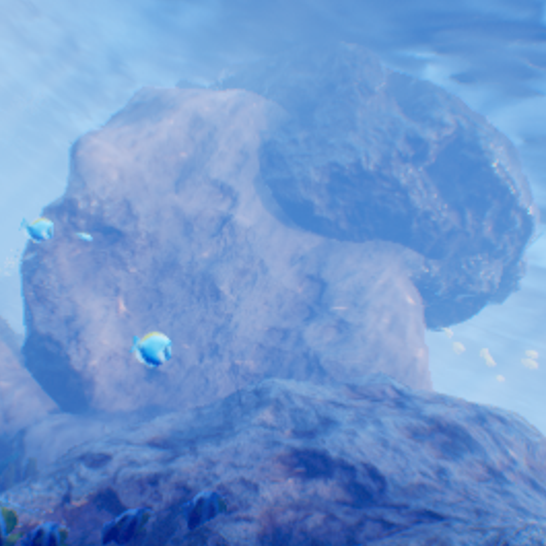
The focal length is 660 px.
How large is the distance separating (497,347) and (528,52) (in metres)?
25.5

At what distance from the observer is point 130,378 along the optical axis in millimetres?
12128

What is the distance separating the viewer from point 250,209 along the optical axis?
1458cm

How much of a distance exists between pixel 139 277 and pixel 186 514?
7.70 m

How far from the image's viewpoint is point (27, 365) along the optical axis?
38.9 ft

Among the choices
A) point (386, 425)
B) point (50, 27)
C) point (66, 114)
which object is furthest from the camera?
point (66, 114)

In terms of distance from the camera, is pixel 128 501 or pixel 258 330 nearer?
pixel 128 501

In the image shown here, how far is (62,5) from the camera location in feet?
70.0

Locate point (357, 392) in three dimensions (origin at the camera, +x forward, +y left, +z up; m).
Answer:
(10.05, -1.26, -1.85)

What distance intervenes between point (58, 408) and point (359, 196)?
7838 millimetres

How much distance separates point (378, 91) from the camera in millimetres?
15682

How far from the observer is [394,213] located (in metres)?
15.1

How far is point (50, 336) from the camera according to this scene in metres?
11.7

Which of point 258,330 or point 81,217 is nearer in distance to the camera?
point 81,217

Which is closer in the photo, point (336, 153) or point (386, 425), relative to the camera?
point (386, 425)

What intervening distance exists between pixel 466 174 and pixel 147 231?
729 cm

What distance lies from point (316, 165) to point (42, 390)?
7.42 m

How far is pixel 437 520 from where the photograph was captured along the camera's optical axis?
6133 mm

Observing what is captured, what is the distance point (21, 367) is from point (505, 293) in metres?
12.0

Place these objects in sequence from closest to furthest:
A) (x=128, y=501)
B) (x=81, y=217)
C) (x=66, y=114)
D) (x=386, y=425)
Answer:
1. (x=128, y=501)
2. (x=386, y=425)
3. (x=81, y=217)
4. (x=66, y=114)

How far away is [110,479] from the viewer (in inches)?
287

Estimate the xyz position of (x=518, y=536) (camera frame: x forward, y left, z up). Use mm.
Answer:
(4507, -1661, -1810)

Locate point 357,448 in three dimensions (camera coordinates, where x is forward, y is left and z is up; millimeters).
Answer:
(7830, -989, -2107)
